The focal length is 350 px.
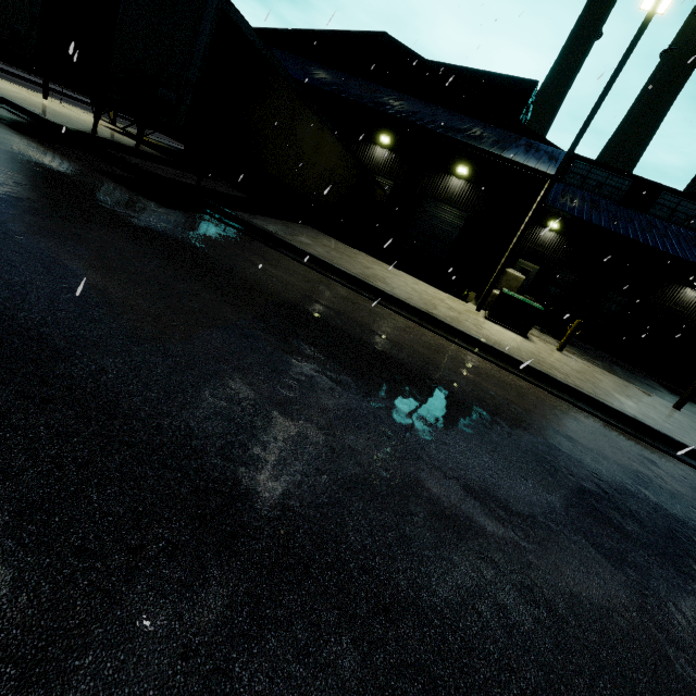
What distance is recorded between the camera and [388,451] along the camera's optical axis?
338cm

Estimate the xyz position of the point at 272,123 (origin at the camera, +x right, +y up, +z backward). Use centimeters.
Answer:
(-226, 671, -1039)

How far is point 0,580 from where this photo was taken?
4.84 ft

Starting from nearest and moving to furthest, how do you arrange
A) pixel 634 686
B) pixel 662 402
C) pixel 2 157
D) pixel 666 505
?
pixel 634 686 → pixel 666 505 → pixel 2 157 → pixel 662 402

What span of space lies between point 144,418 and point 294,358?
1985mm

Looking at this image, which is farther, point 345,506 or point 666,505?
point 666,505

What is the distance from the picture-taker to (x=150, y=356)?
127 inches

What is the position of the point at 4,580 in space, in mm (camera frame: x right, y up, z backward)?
(-1461, -988, -1481)

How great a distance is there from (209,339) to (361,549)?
269 cm

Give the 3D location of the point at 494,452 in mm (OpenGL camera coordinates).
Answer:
(1772, -1271, -4215)

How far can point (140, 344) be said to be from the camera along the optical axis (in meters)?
3.32

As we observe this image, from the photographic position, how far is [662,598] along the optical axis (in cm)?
308

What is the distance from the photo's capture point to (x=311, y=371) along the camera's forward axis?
13.8ft

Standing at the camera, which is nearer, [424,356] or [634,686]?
[634,686]

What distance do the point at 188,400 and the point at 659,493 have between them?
21.6 feet

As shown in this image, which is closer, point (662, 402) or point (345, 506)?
point (345, 506)

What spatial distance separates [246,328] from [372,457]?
237 centimetres

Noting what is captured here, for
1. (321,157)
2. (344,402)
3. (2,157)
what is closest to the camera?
(344,402)

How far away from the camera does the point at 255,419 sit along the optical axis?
3025mm

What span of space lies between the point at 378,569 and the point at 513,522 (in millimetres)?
1644

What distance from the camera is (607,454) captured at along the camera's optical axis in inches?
226

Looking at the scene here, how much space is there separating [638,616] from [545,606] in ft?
3.26

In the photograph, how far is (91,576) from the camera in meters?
1.61
